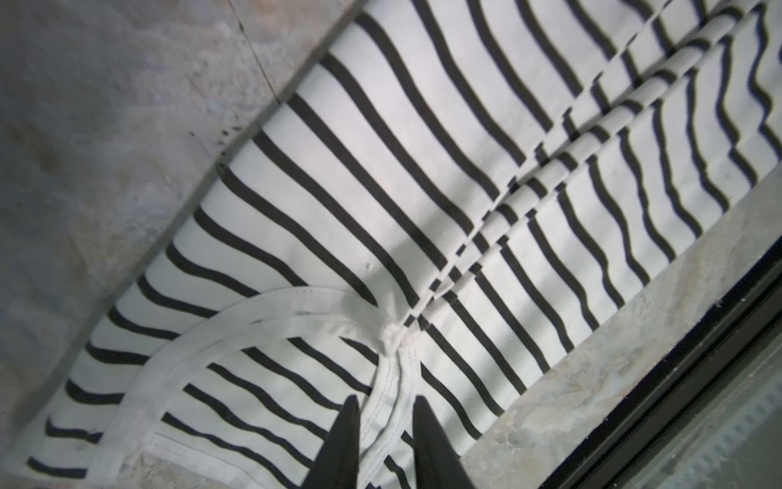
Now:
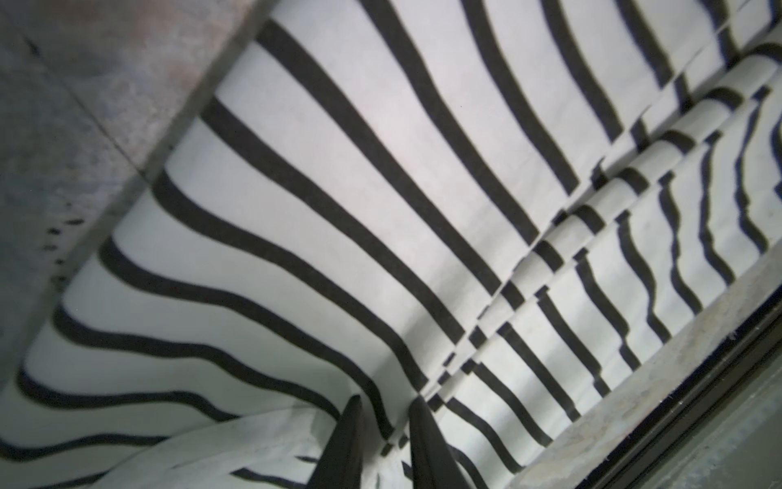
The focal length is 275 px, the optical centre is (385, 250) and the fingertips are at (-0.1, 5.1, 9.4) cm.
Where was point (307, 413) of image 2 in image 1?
[354, 299]
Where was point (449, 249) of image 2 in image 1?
[460, 168]
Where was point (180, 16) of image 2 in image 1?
[315, 13]
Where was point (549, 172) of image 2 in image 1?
[529, 114]
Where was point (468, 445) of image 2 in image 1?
[475, 361]
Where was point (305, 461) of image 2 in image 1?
[347, 344]
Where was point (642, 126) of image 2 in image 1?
[603, 94]
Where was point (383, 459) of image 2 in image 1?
[405, 328]
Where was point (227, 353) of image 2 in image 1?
[307, 230]
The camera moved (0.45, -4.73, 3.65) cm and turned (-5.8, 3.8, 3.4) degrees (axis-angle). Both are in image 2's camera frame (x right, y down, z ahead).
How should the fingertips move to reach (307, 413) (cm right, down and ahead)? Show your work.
Match in image 1: (354, 299)
Lens distortion: small
With the camera's turn undone = (354, 299) rotated by (5.8, -3.8, -3.4) degrees = (338, 273)
Disparity in y = 273 - 413 = -140 px
Pixels from centre = 273 - 250 = 23 px
Depth = (focal length * move down - pixels from centre * move ahead) / disparity = (275 * (-4.73) - 23 * 3.65) / (-140) = (-1300.75 - 83.95) / (-140) = -1384.7 / (-140) = 9.9 cm
Right of the camera ~ -2.8 cm
Down from the camera ~ 5.5 cm
From the fingertips = (right, down, depth) - fingertips = (-2.8, 5.5, 9.9) - (-0.1, 5.1, 9.4) = (-2.7, 0.4, 0.5) cm
Is that point where the fingertips would close? maybe
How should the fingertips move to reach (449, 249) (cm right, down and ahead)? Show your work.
Match in image 1: (460, 168)
Lens distortion: small
With the camera's turn undone = (460, 168) rotated by (5.8, -3.8, -3.4) degrees = (437, 134)
Disparity in y = 134 - 249 = -115 px
Pixels from centre = 134 - 250 = -116 px
Depth = (focal length * move down - pixels from centre * move ahead) / disparity = (275 * (-4.73) - (-116) * 3.65) / (-115) = (-1300.75 - (-423.4)) / (-115) = -877.35 / (-115) = 7.6 cm
Right of the camera = (x - centre x) * depth / focal length = (449 - 385) * 7.6 / 275 = 1.8 cm
Down from the camera = (y - centre y) * depth / focal length = (249 - 250) * 7.6 / 275 = 0.0 cm
From the fingertips = (right, down, depth) - fingertips = (1.8, 0.0, 7.6) - (-0.1, 5.1, 9.4) = (1.9, -5.1, -1.8) cm
Is that point where the fingertips would close? no
